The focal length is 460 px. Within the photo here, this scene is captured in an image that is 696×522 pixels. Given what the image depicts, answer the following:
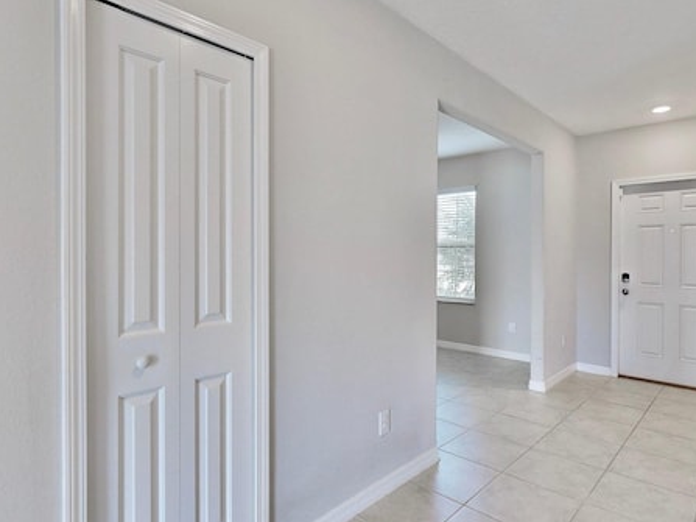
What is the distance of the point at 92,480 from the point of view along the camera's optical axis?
1392 mm

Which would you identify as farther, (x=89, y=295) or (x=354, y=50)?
(x=354, y=50)

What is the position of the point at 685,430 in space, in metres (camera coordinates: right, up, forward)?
(2.40, -1.20, 3.17)

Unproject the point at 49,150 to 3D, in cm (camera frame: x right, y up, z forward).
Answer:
(-81, 30, 127)

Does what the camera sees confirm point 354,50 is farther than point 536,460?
No

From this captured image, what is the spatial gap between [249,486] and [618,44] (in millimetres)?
3058

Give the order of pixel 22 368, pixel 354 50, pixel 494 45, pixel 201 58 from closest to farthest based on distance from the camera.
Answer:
pixel 22 368
pixel 201 58
pixel 354 50
pixel 494 45

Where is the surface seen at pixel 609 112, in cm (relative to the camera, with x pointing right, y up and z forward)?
(229, 130, 389)

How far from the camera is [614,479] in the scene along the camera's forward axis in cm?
250

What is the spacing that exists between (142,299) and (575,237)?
14.5 feet

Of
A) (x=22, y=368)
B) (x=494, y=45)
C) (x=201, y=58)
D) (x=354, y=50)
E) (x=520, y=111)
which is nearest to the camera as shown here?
(x=22, y=368)

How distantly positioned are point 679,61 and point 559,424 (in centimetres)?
260

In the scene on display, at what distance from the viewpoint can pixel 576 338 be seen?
474 cm

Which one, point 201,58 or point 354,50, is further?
point 354,50

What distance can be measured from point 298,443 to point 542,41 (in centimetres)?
256

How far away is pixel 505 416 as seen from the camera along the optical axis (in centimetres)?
350

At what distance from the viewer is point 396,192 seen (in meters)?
2.43

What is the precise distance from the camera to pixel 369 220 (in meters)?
2.27

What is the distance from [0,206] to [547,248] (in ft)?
13.1

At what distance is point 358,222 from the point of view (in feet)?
7.25

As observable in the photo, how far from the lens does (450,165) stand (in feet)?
19.4

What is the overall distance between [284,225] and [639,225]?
13.1ft

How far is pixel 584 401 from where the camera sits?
150 inches
